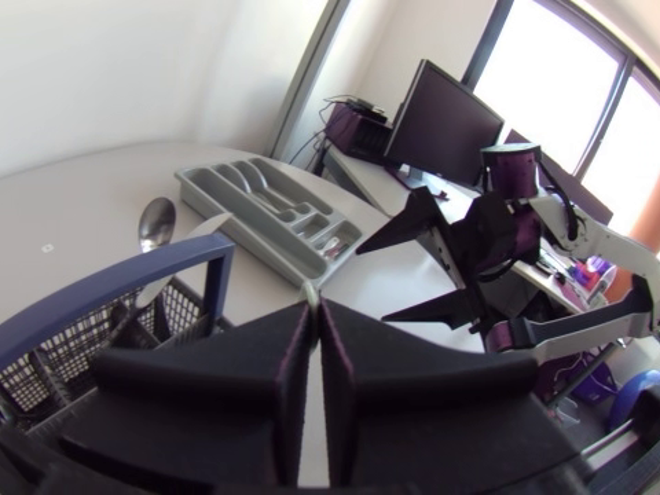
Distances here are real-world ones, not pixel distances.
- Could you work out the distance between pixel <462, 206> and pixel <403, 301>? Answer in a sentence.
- I'd say 114.4 centimeters.
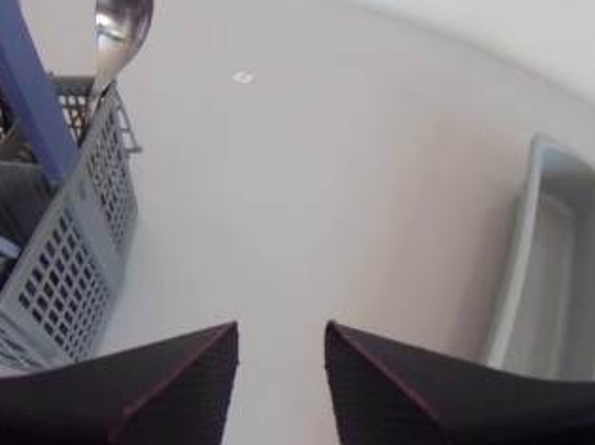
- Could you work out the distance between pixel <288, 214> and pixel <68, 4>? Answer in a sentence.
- I'd say 51.5 centimeters.
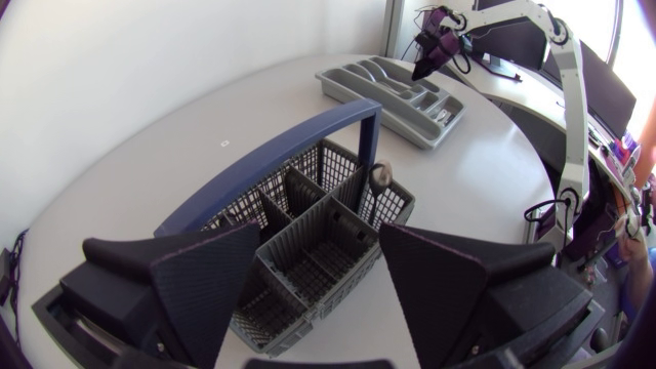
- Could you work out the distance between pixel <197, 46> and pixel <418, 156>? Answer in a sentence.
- I'd say 65.3 centimeters.
